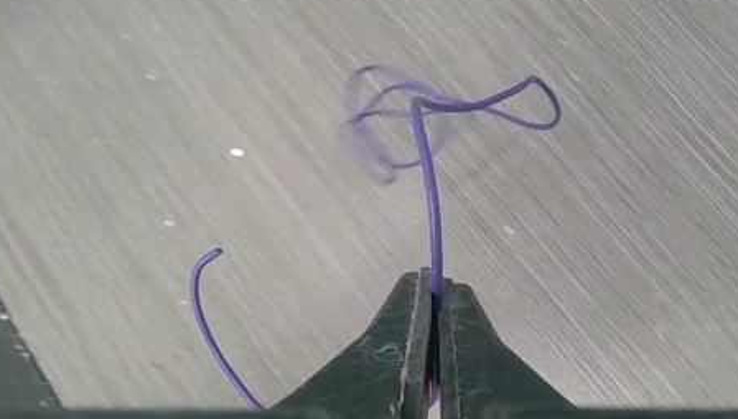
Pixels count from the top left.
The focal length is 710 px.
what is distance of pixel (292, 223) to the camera 43.4cm
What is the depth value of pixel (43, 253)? 49.0cm
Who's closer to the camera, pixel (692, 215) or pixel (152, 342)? pixel (692, 215)
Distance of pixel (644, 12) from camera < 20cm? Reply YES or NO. NO
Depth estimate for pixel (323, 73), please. 43.6cm
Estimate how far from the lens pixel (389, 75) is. 42.3cm
